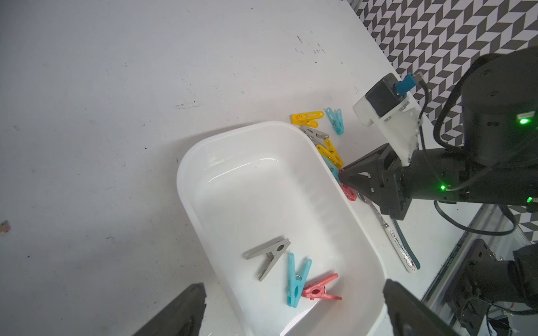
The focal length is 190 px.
**Does the red peg at (314, 291) lie left or right of the jaws?**
right

**Tell me how much farther the gripper must advance to line up with the red peg at (314, 291).**
0.096 meters

